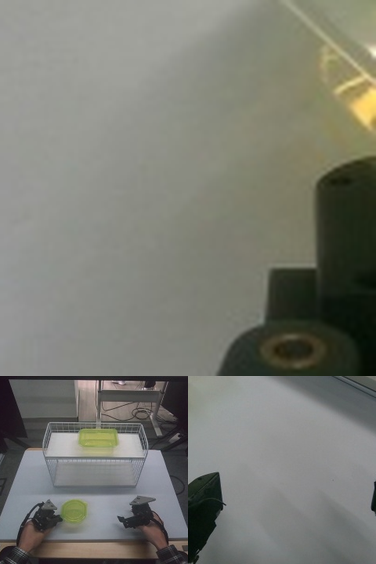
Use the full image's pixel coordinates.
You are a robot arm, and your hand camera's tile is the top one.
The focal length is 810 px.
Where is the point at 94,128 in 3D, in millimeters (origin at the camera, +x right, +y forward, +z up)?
(-14, 131, 9)

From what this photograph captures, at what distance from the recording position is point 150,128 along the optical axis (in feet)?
0.429

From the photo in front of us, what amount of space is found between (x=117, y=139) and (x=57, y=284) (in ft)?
0.081

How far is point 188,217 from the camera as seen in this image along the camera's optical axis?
0.125 meters

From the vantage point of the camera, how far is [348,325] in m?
0.084

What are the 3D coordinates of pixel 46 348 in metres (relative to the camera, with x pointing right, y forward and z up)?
(-0.019, 0.117, -0.023)

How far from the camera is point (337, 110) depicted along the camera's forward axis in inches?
5.18

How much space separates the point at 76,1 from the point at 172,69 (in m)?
0.020

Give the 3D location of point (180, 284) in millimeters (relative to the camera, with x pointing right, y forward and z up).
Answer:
(-1, 120, -14)

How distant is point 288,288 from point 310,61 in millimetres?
53

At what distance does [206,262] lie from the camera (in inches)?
4.78

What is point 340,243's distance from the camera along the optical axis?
0.305 ft

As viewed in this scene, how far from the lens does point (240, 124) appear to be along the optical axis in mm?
131

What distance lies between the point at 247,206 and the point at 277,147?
0.011 m

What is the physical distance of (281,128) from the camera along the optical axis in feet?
0.428

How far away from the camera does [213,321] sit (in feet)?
0.386
